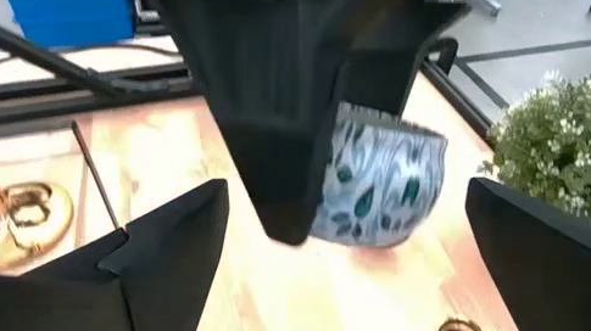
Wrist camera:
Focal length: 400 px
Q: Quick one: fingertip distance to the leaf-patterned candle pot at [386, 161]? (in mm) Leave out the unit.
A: 14
